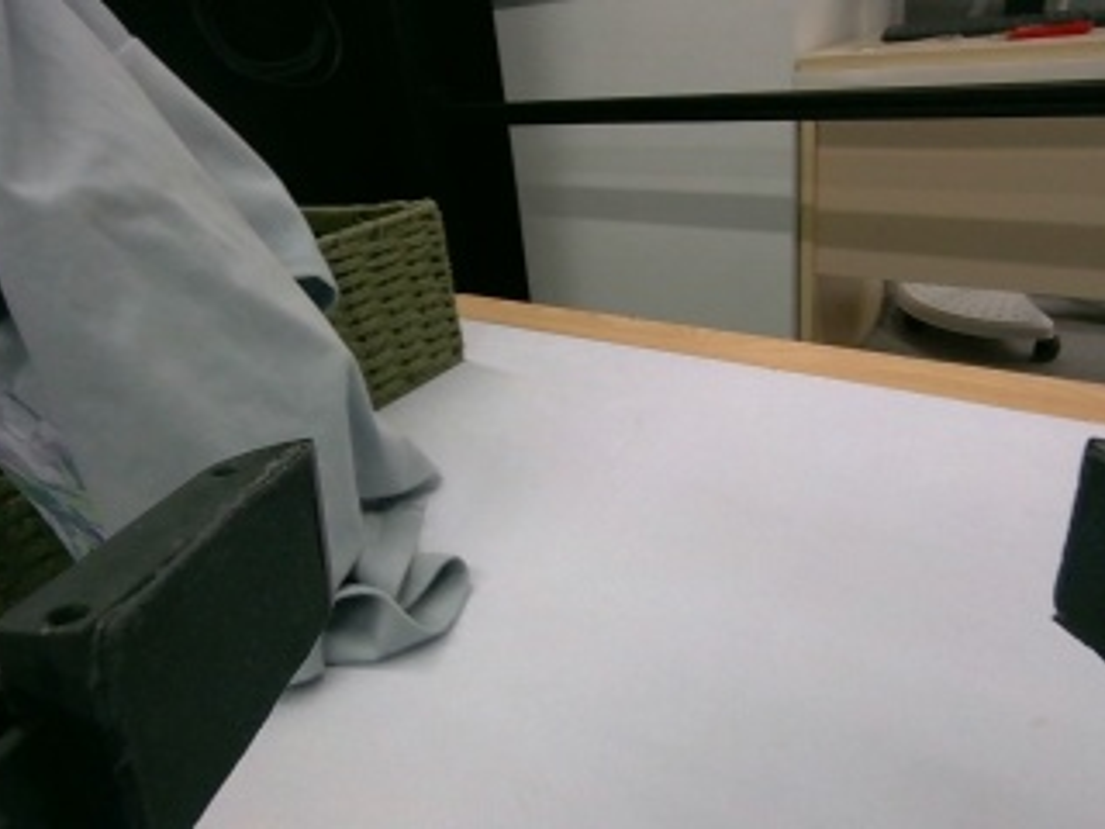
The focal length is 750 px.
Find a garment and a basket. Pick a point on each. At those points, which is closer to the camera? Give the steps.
Garment: at (115, 295), depth ≈ 26.3 cm
Basket: at (395, 295), depth ≈ 50.2 cm
Depths: 26.3 < 50.2
Closer to the camera: garment
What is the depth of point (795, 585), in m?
0.315
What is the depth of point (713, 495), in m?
0.378
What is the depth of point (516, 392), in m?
0.511
